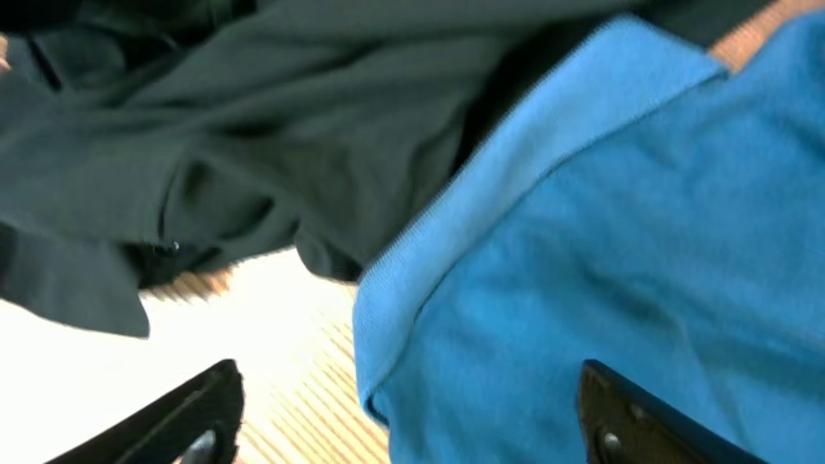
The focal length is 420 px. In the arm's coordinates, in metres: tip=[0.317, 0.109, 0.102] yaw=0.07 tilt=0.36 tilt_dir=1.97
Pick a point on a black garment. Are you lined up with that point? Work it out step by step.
Black garment: at (259, 139)
Spot straight below the gripper: (436, 287)
Error right in the image ≈ -0.065 m
Error up in the image ≈ 0.061 m
Image right, in the arm's axes = (cos(yaw), sin(yaw)) = (cos(0.07), sin(0.07)) = (0.998, 0.070)
Image up, in the arm's axes = (-sin(yaw), cos(yaw)) = (-0.070, 0.998)
Move = error right × image right + error up × image up = -0.065 × (0.998, 0.070) + 0.061 × (-0.070, 0.998) = (-0.069, 0.056) m
Target = tip + move = (0.317, 0.109) + (-0.069, 0.056) = (0.248, 0.165) m
Distance to move = √((-0.069)² + 0.056²) = 0.089 m
Lined up (within 0.02 m)? 0.089 ≥ 0.02, so no
